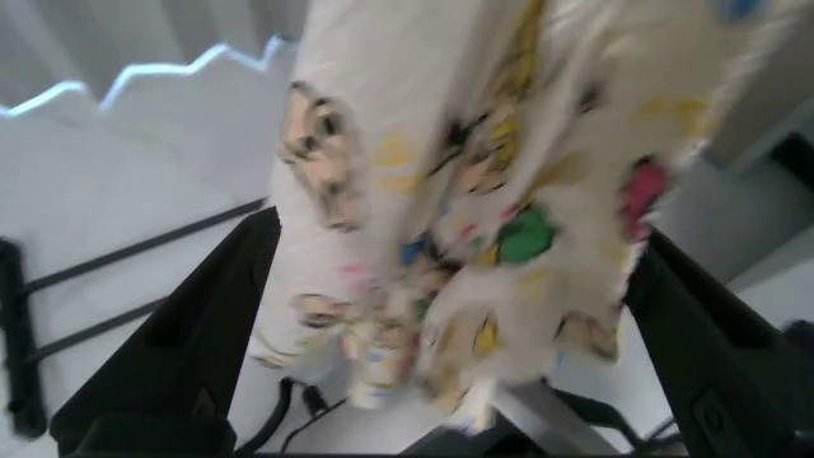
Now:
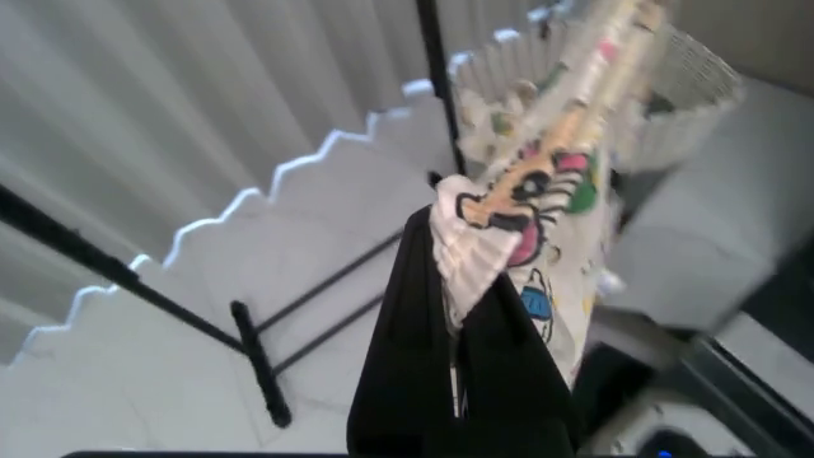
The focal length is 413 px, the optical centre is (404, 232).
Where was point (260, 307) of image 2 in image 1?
[45, 252]
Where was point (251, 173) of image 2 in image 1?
[77, 61]
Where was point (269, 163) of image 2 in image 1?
[111, 56]
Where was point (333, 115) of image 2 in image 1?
[222, 21]
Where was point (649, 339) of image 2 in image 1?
[542, 408]
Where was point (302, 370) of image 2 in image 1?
[83, 358]
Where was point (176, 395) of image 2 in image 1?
out of view
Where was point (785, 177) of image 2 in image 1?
[677, 236]
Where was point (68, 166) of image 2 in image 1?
out of view
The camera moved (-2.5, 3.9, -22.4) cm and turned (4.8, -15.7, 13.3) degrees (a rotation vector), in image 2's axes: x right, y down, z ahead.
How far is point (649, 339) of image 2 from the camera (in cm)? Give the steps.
Match in image 1: (542, 408)
Lens distortion: small
With the camera's turn undone = (542, 408) rotated by (-4.8, 15.7, -13.3) degrees = (746, 424)
Parallax in x = 746 - 649 = 97 px
Pixels from centre = 746 - 404 = 342 px
Depth = (focal length * move right - pixels from centre * move ahead) / parallax = (413 * (-2.5) - 342 * (-22.4)) / 97 = (-1032.5 - (-7660.8)) / 97 = 6628.3 / 97 = 68.3 cm
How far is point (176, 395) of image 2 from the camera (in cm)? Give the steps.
Match in image 1: out of view, so can't triangulate
Depth: about 111.1 cm
